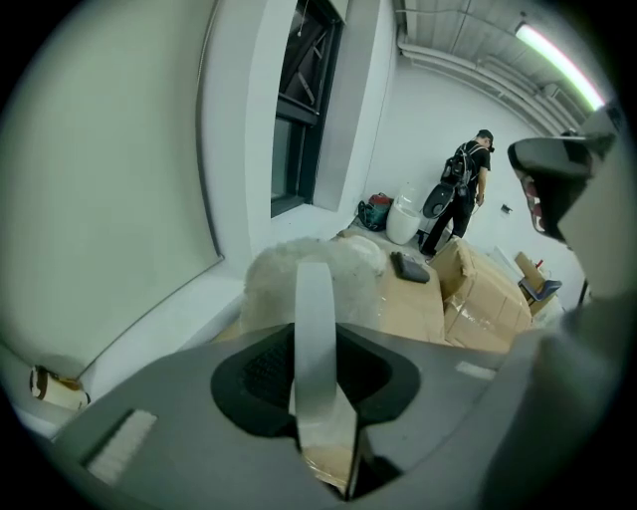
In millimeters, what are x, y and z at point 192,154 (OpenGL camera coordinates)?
(-326, 264, -292)

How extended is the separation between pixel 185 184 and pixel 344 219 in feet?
4.53

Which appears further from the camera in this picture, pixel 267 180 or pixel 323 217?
pixel 323 217

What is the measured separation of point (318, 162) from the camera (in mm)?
1000

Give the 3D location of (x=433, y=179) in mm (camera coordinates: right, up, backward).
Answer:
(1687, 1059, -1701)

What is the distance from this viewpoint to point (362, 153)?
3.718 feet

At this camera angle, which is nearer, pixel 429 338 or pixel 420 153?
pixel 429 338

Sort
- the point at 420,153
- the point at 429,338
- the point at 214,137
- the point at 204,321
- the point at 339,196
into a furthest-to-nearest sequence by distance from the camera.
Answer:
the point at 420,153
the point at 339,196
the point at 204,321
the point at 429,338
the point at 214,137

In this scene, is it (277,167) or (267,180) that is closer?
(267,180)

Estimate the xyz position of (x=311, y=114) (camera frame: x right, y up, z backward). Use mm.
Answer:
(-26, 877, -744)

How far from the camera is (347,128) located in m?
0.80

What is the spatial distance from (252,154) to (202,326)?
483 mm

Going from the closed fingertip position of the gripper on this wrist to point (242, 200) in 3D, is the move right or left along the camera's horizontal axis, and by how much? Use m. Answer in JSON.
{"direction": "left", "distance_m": 0.189}

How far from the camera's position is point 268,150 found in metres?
0.32

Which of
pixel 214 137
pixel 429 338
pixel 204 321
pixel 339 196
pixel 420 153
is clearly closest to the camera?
pixel 214 137

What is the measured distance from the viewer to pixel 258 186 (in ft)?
1.15

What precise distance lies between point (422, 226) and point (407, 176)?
807 mm

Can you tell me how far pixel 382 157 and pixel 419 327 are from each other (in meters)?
2.31

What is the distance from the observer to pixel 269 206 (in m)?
0.42

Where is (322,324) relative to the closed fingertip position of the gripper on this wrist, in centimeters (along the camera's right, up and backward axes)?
(-0.4, 1.3, 2.9)

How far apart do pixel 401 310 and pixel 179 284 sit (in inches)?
27.90

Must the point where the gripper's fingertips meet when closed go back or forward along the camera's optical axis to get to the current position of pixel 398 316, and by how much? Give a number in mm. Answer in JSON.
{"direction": "forward", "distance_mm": 253}

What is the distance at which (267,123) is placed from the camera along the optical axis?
274 mm

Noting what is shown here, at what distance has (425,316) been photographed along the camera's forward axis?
1.218 feet

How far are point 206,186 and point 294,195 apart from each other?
0.87 metres

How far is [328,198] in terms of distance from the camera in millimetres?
1119

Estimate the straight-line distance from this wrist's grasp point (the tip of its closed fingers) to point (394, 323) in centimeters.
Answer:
33.5
